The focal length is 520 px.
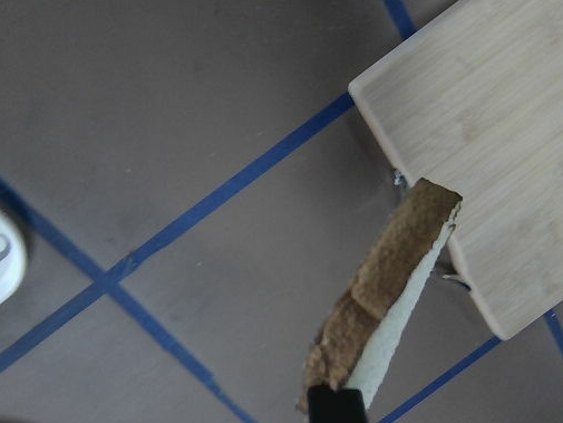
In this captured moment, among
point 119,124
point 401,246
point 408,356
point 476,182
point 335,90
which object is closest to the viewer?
point 401,246

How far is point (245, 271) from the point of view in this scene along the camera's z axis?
0.335 meters

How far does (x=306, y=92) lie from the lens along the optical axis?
0.304m

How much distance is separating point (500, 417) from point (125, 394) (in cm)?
32.0

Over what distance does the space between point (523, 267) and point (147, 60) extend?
0.948 ft

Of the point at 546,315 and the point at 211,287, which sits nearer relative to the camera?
the point at 211,287

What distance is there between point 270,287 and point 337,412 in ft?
0.680

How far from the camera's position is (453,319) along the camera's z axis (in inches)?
15.41

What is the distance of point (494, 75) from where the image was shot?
0.310 metres

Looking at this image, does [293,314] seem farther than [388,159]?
Yes

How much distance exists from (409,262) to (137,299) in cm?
20.4

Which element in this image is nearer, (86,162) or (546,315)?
(86,162)

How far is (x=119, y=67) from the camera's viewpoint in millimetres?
276

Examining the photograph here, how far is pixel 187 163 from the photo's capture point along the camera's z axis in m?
0.302

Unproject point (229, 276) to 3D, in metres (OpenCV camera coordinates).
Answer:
(-0.034, 0.042, 0.333)

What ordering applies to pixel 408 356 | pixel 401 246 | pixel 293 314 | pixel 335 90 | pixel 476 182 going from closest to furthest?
pixel 401 246 < pixel 335 90 < pixel 476 182 < pixel 293 314 < pixel 408 356

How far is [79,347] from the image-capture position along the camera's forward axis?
0.326 m

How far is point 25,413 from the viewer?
0.332 metres

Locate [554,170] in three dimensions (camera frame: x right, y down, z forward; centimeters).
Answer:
(18.4, -2.8, 34.1)

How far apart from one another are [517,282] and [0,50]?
1.173 feet

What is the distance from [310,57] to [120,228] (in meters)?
0.148

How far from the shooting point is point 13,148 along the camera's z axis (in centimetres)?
27.8

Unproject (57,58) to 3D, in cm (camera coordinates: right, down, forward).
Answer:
(-11.4, -7.7, 26.8)
